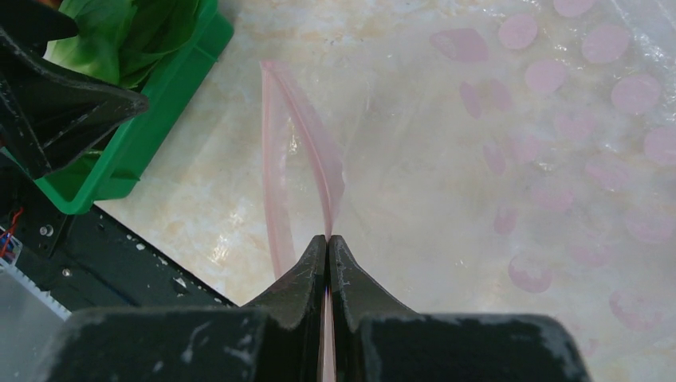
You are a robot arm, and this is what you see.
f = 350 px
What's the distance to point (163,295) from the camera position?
356mm or so.

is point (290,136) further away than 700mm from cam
No.

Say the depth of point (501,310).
Around 274mm.

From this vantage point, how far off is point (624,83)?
Roughly 255mm from the viewpoint.

